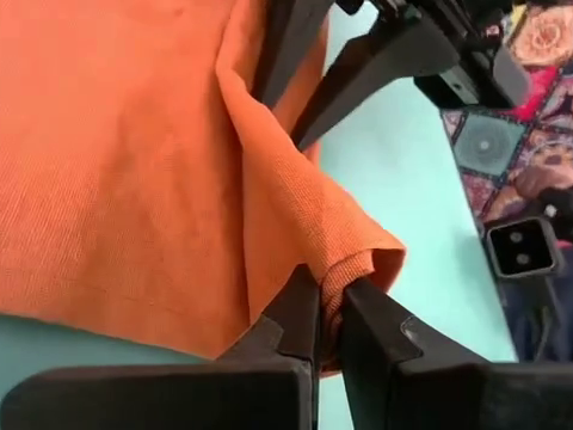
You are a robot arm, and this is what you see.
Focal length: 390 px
Is the spot at pixel (139,97) farther from the camera than the spot at pixel (362,269)? (yes/no) -> Yes.
Which has the larger distance to the camera, the spot at pixel (412,341) or the spot at pixel (293,251)? -> The spot at pixel (293,251).
What's the length of the vector from the spot at pixel (362,269) to the spot at pixel (155,307)? Round it. -> 7 cm.
